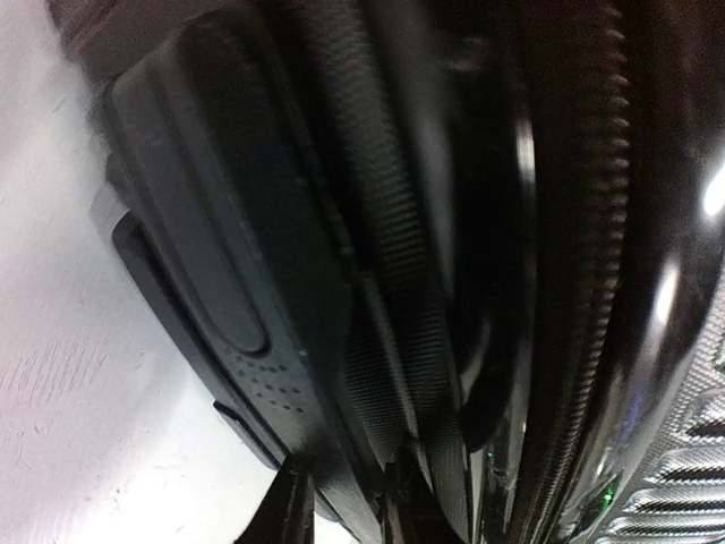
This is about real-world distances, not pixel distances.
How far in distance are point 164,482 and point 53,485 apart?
4.3cm

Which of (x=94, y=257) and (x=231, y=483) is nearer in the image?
(x=94, y=257)

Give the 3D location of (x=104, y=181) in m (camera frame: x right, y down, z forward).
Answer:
(-0.072, -0.024, 0.094)

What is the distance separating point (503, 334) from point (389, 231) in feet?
0.120

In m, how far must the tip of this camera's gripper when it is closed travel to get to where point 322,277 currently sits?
0.061

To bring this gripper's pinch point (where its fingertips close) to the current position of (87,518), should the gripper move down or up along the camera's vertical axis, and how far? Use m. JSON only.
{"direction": "down", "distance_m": 0.027}

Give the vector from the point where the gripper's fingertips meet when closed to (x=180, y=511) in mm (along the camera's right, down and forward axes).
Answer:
(-65, 41, 24)

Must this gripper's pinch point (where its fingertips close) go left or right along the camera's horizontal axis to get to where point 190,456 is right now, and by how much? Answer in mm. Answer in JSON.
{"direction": "left", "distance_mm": 59}

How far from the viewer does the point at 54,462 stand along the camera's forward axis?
0.078 meters

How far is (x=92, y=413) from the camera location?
0.091 meters

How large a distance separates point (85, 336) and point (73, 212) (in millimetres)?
35

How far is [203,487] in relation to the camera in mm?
128

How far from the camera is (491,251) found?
0.229 ft

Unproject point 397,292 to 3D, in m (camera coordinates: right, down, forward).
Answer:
(0.008, 0.005, 0.069)

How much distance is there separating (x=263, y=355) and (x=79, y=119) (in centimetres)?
8.6

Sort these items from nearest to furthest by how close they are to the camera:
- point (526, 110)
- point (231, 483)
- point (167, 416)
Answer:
point (526, 110) < point (167, 416) < point (231, 483)

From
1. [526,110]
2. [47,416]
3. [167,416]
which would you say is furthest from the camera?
[167,416]

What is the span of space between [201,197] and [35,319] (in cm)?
7.2

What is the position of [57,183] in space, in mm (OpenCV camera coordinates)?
(-79, -22, 81)

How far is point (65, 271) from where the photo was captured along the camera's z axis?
0.085 m

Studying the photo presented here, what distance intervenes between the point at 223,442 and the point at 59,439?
69 millimetres

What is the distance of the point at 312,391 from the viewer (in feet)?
0.210

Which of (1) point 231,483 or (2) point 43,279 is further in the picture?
(1) point 231,483

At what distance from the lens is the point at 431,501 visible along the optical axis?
0.067 m

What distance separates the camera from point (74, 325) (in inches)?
3.46

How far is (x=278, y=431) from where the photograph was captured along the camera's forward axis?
8.2 centimetres

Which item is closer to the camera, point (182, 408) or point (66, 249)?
point (66, 249)
